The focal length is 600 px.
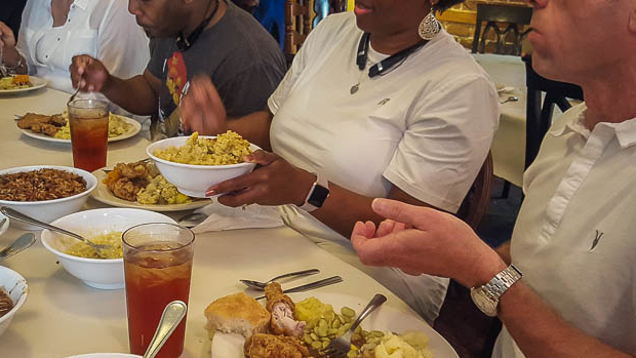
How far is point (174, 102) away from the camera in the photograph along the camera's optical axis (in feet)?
7.50

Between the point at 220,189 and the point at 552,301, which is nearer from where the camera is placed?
the point at 552,301

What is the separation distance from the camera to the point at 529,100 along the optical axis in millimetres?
2532

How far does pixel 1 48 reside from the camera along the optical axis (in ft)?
9.18

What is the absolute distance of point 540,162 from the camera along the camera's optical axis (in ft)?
4.43

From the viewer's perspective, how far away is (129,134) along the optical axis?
2.03 m

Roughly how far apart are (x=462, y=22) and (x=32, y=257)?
530 cm

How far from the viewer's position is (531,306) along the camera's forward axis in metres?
1.00

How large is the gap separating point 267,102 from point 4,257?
4.47ft

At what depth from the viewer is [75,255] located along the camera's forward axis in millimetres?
1094

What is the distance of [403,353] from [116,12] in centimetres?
251

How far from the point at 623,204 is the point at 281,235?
70cm

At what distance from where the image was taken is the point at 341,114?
1784 mm

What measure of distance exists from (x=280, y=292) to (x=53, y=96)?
197 cm

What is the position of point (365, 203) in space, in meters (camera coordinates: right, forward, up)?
(0.12, 1.56, -0.06)

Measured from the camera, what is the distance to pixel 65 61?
2.96 meters

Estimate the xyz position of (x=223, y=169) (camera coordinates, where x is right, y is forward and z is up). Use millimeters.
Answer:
(-205, 1287, 20)

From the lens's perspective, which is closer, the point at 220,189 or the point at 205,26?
the point at 220,189

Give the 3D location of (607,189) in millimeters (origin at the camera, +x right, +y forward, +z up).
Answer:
(496, 1074, -17)

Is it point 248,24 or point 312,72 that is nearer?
point 312,72

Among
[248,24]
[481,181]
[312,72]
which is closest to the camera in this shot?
[481,181]

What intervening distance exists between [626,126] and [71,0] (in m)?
2.78

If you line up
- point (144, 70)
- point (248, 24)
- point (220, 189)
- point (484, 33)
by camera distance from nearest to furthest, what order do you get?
point (220, 189)
point (248, 24)
point (144, 70)
point (484, 33)
